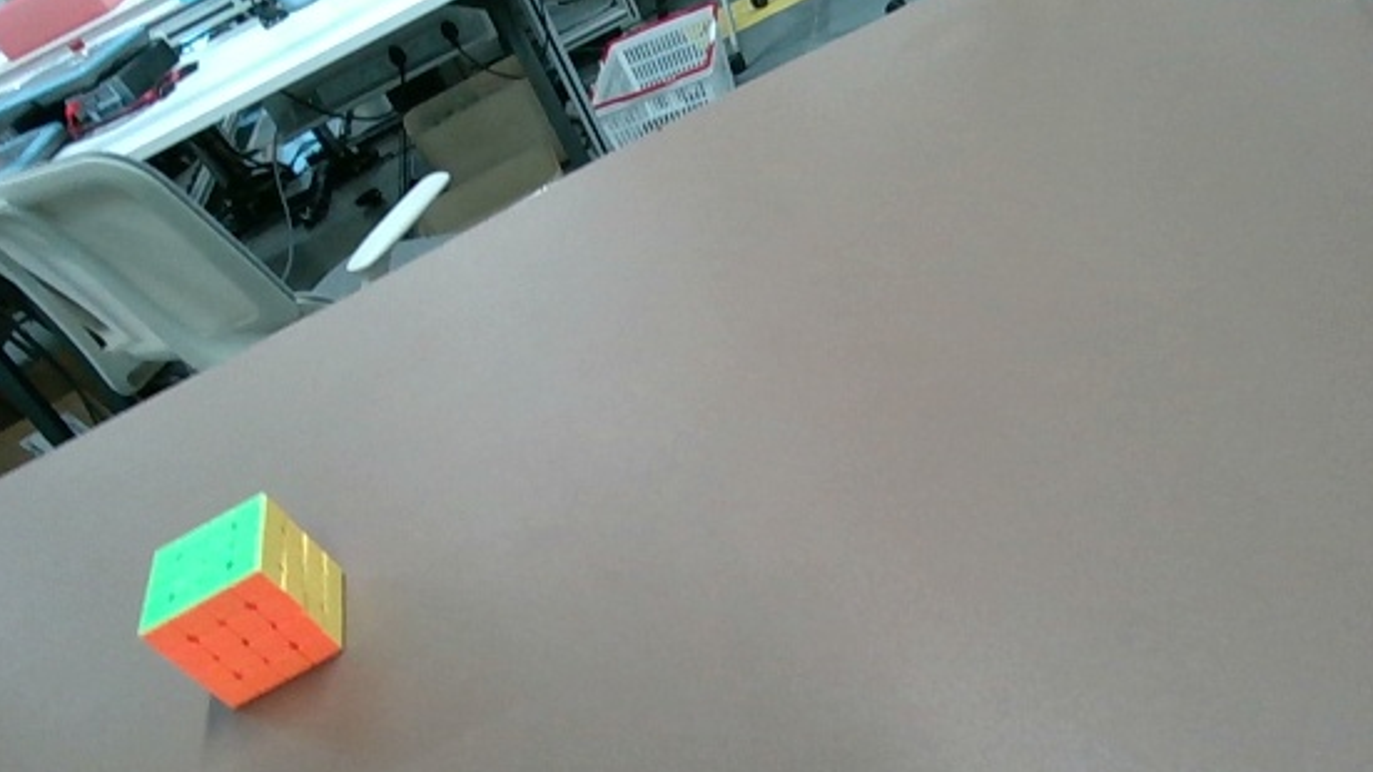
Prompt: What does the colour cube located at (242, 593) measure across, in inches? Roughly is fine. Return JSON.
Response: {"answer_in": 3}

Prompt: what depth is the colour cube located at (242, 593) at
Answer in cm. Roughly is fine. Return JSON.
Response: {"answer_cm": 41}

